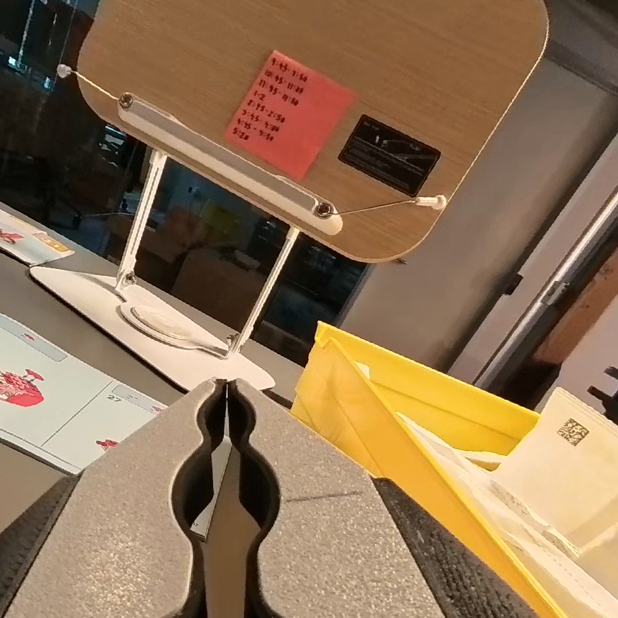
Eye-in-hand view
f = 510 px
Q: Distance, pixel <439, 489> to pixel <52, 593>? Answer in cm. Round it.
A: around 16 centimeters
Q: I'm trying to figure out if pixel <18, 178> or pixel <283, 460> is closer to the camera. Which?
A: pixel <283, 460>
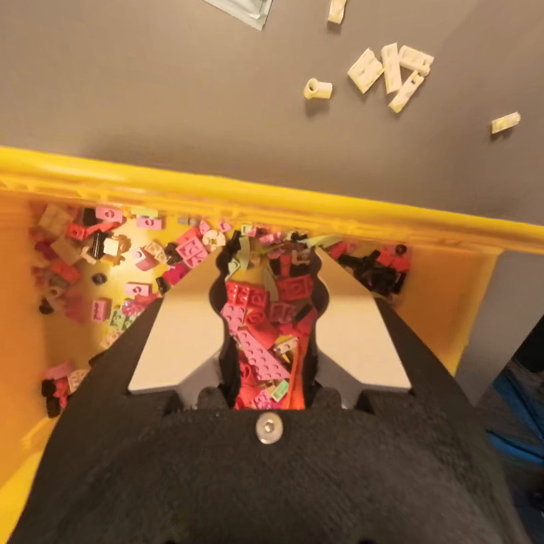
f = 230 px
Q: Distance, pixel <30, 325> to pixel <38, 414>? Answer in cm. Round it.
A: around 7 centimeters
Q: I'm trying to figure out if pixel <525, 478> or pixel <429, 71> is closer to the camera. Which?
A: pixel <429, 71>
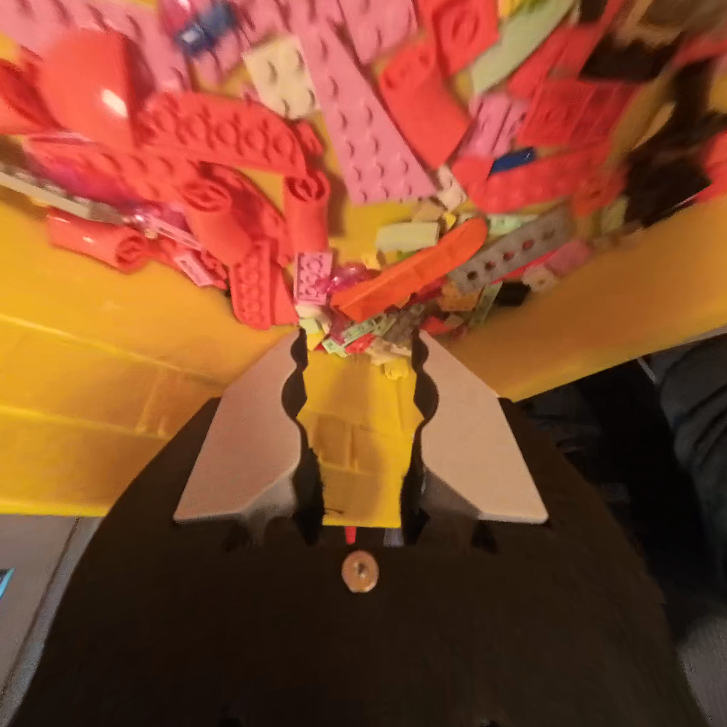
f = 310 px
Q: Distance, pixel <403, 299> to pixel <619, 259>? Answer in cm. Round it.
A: around 10 centimeters
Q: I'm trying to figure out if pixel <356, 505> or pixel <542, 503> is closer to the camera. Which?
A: pixel <542, 503>
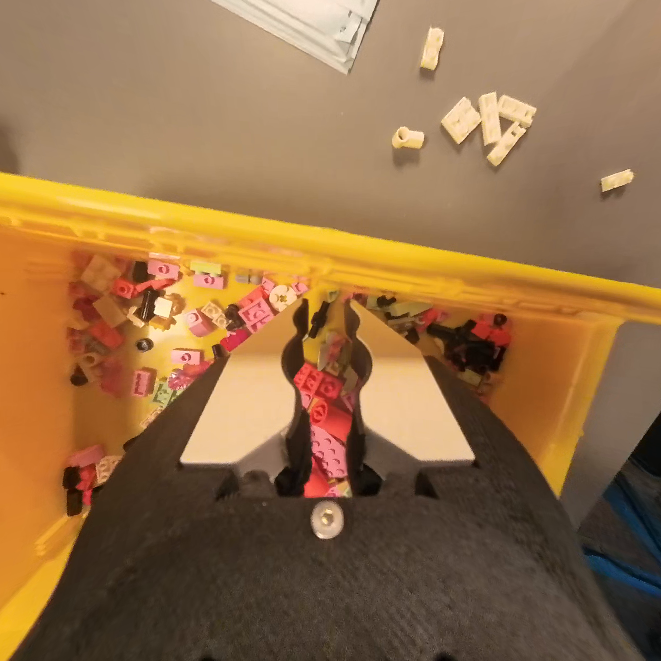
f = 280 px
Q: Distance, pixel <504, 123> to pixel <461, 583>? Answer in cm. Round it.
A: around 21 centimeters
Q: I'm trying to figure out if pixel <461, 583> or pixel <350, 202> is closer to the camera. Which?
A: pixel <461, 583>
